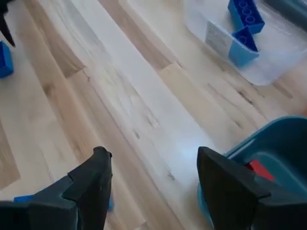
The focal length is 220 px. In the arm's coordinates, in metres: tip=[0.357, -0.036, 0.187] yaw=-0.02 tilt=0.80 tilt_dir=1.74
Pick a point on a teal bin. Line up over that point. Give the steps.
Teal bin: at (288, 143)
Where the gripper would land: (169, 196)
Error right in the picture ≈ 0.141 m
Error up in the picture ≈ 0.052 m
Picture right, in the arm's axes = (cos(yaw), sin(yaw)) = (cos(-0.02), sin(-0.02)) = (1.000, -0.020)
Picture up, in the arm's axes = (-sin(yaw), cos(yaw)) = (0.020, 1.000)
Move = error right × picture right + error up × picture up = 0.141 × (1.000, -0.020) + 0.052 × (0.020, 1.000) = (0.142, 0.049) m
Target = tip + move = (0.357, -0.036) + (0.142, 0.049) = (0.499, 0.013) m
Distance to move = √(0.142² + 0.049²) = 0.150 m
Lined up before the move (within 0.02 m)? 0.150 ≥ 0.02, so no
